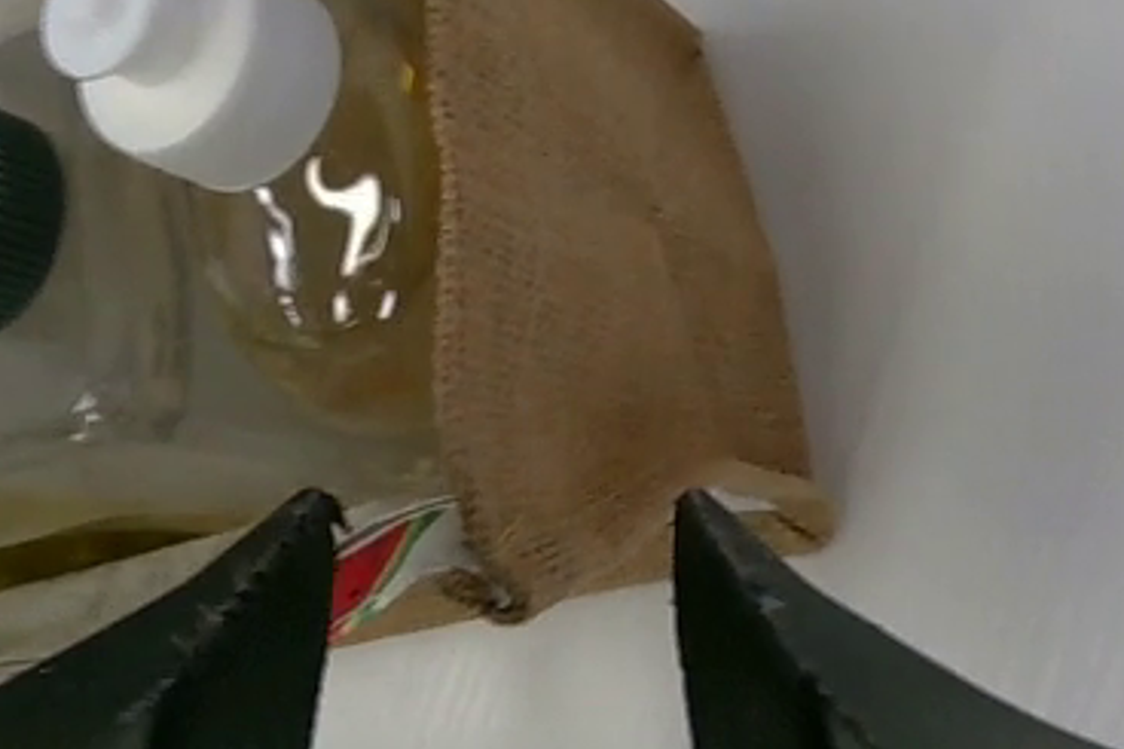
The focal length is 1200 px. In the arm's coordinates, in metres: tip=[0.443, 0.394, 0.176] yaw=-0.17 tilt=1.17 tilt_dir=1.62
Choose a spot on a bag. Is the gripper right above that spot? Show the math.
Bag: pixel (612, 362)
Where the gripper would land: (531, 519)
Error right in the image ≈ -0.002 m
Error up in the image ≈ 0.028 m
Image right, in the arm's axes = (cos(yaw), sin(yaw)) = (cos(-0.17), sin(-0.17)) = (0.986, -0.169)
Image up, in the arm's axes = (-sin(yaw), cos(yaw)) = (0.169, 0.986)
Move = error right * image right + error up * image up = -0.002 * (0.986, -0.169) + 0.028 * (0.169, 0.986) = (0.003, 0.028) m
New position = tip + move = (0.443, 0.394) + (0.003, 0.028) = (0.446, 0.422) m
Distance to move = sqrt(0.003^2 + 0.028^2) = 0.028 m
Lined up (within 0.02 m)? 0.028 >= 0.02, so no
